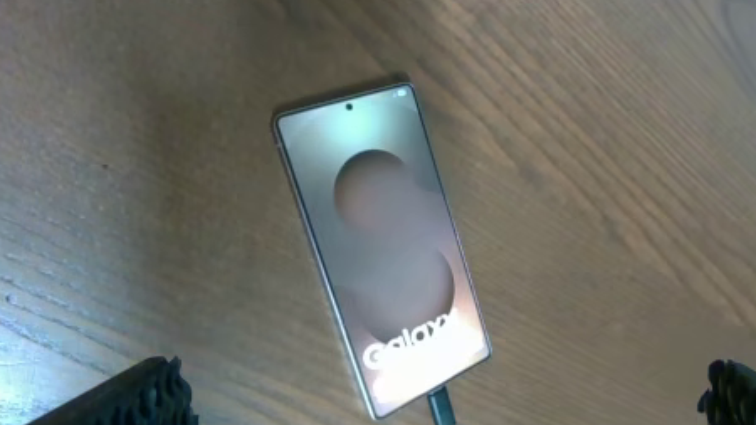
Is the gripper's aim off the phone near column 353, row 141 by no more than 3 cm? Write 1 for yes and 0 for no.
0
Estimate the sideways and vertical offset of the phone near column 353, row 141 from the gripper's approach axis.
left by 5.1 cm, down by 2.3 cm
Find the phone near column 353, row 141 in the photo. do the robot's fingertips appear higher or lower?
lower
